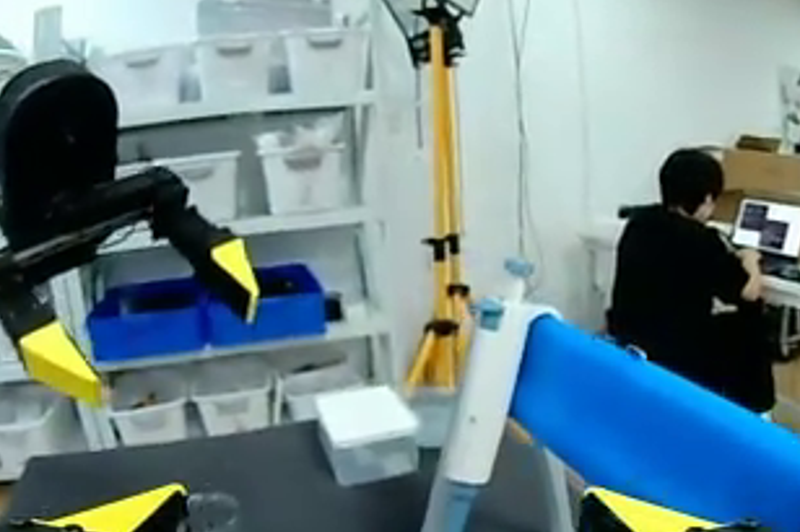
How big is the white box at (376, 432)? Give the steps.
Real span ≈ 10.8 cm
Opposite edges: (324, 443), (415, 425)
Apparent span = √((415 - 324)² + (443 - 425)²) = 93 px
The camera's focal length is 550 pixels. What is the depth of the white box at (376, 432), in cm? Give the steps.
Distance = focal length × real span / apparent span = 550 × 10.8 / 93 = 63.9 cm
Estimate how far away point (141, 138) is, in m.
1.989
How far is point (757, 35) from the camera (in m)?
2.904
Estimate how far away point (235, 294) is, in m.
0.265
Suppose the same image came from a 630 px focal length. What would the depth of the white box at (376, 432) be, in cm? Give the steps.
Distance = focal length × real span / apparent span = 630 × 10.8 / 93 = 73.2 cm
